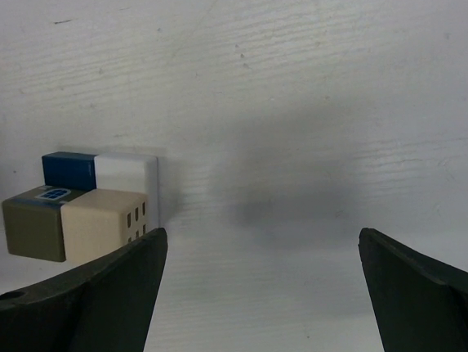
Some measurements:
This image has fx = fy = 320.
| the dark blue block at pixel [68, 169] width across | 2 cm. |
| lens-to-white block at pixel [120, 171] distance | 17 cm. |
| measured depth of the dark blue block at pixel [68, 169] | 17 cm. |
